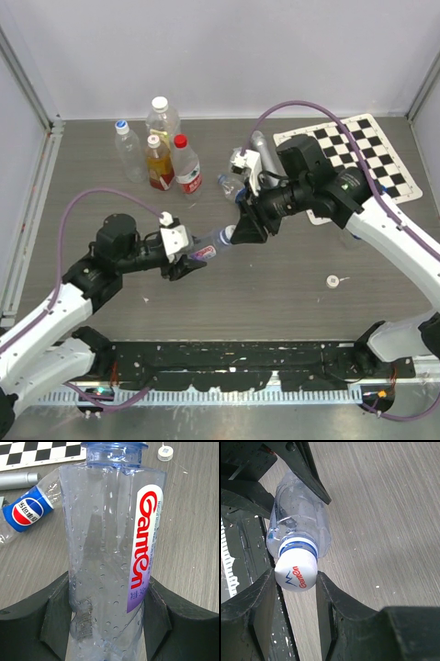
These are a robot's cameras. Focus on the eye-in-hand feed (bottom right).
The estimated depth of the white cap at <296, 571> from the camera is 13.2 cm.
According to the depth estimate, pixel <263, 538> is 43.6 cm from the camera.
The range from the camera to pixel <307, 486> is 20.0 cm.
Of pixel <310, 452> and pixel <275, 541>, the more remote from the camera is pixel <310, 452>.
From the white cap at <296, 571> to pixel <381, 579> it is 27.5 cm.
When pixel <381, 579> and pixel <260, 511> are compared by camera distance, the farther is pixel <381, 579>.
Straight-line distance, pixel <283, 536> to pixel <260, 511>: 6.7 cm.
